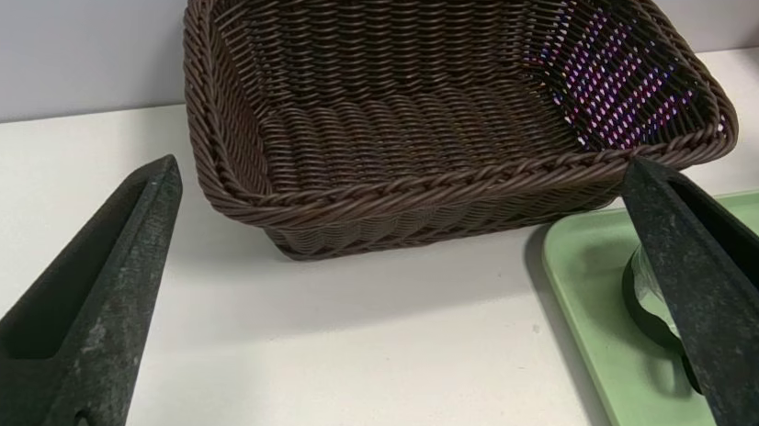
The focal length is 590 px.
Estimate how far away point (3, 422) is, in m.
0.06
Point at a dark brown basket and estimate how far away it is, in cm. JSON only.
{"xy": [429, 98], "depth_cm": 46.0}
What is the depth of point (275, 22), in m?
0.40
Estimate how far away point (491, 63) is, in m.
0.47
